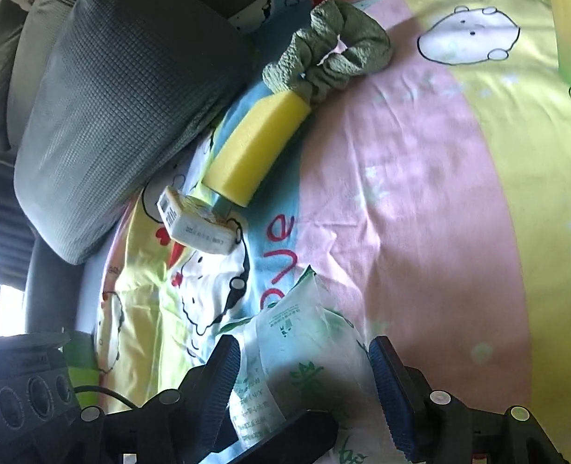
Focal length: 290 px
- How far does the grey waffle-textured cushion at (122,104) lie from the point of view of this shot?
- 289mm
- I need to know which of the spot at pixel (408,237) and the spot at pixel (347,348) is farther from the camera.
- the spot at pixel (408,237)
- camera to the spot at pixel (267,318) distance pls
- 121mm
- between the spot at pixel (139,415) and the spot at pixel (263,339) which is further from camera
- the spot at pixel (263,339)
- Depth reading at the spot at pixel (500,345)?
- 82mm
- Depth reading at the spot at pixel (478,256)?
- 101mm
